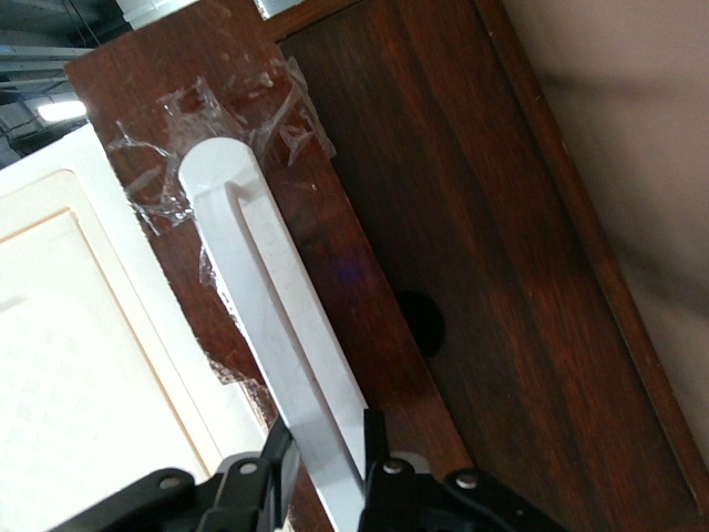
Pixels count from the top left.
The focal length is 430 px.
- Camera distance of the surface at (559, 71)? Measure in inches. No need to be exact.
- 8 inches
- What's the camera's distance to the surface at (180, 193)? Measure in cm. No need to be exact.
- 17 centimetres
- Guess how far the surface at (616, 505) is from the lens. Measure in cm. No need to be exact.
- 24 centimetres
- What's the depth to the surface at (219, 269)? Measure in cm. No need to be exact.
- 14 centimetres
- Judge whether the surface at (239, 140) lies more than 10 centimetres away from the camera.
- yes
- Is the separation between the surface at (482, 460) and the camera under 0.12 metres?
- no
